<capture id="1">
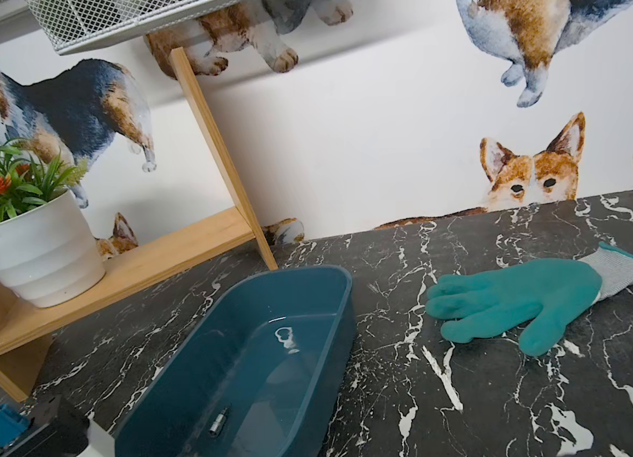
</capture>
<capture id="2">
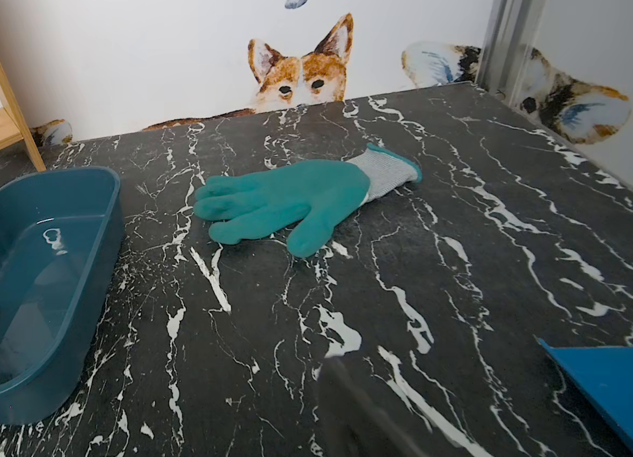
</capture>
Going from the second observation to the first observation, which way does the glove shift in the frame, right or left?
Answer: right
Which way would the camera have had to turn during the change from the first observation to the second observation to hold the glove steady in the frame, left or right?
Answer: left
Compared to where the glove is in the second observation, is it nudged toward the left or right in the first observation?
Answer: right
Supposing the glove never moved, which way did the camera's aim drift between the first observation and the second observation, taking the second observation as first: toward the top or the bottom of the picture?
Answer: the top
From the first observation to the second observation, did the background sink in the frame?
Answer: no
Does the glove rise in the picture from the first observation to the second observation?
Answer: yes
